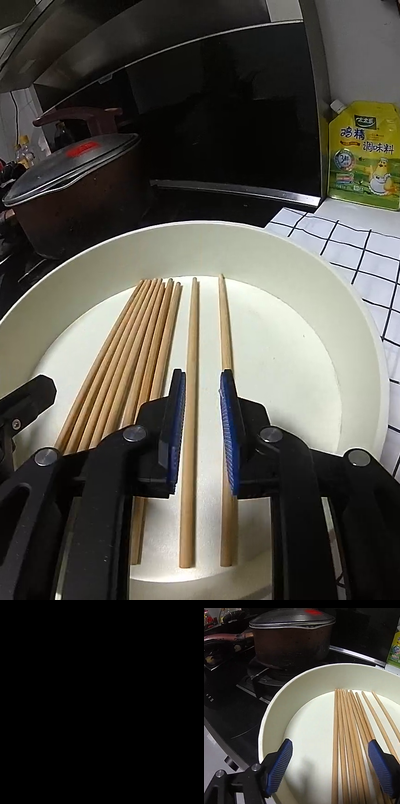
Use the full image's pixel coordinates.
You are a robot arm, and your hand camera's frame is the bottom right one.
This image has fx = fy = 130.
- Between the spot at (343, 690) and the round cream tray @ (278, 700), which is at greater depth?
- the spot at (343, 690)
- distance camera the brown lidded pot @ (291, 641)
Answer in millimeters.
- 217 millimeters
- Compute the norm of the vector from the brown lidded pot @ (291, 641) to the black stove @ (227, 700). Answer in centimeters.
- 21.0 centimeters
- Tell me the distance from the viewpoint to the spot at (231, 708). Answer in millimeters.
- 277 millimeters
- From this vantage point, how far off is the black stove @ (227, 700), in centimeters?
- 29.9 centimeters
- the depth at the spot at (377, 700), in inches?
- 9.3 inches
